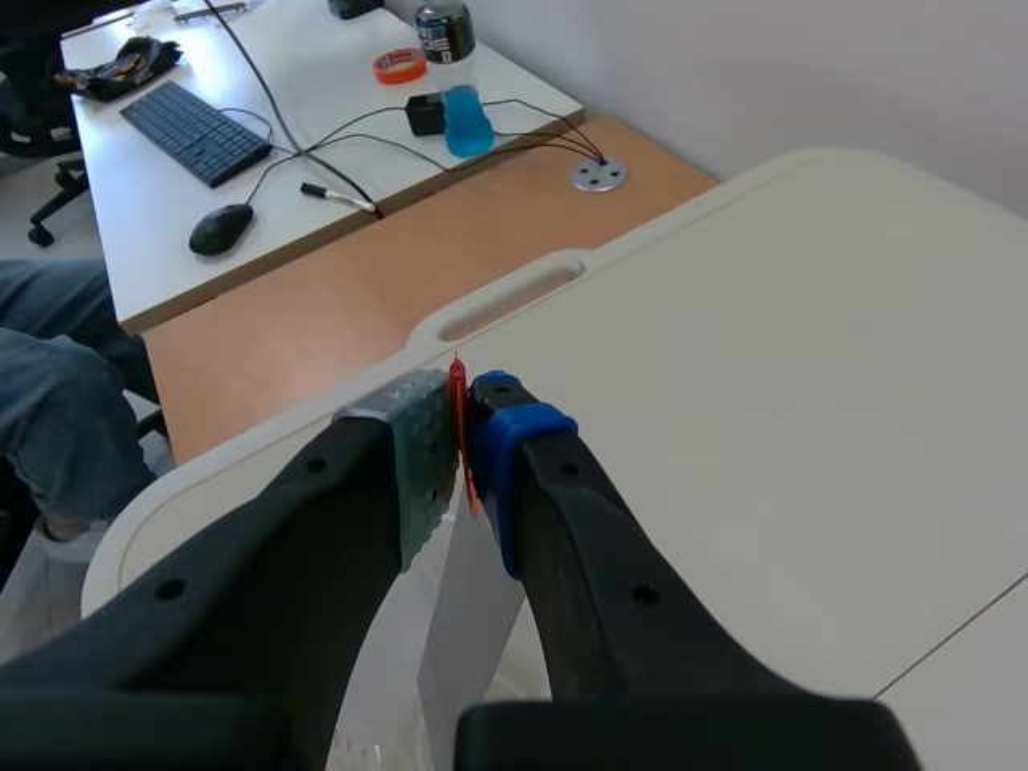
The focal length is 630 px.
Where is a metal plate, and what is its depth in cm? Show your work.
Pixel: (595, 177)
Endpoints: (572, 175), (627, 175)
Apparent size = 627 - 572 = 55 px
Physical size: about 7.0 cm
Depth = focal length * physical size / apparent size = 630 * 7.0 / 55 = 80.2 cm
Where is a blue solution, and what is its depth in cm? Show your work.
Pixel: (469, 129)
Endpoints: (457, 87), (474, 155)
Apparent size = sqrt((474 - 457)^2 + (155 - 87)^2) = 70 px
Physical size: about 9.0 cm
Depth = focal length * physical size / apparent size = 630 * 9.0 / 70 = 81.0 cm
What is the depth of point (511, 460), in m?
0.10
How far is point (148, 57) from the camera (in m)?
1.20
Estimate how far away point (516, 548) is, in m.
0.10
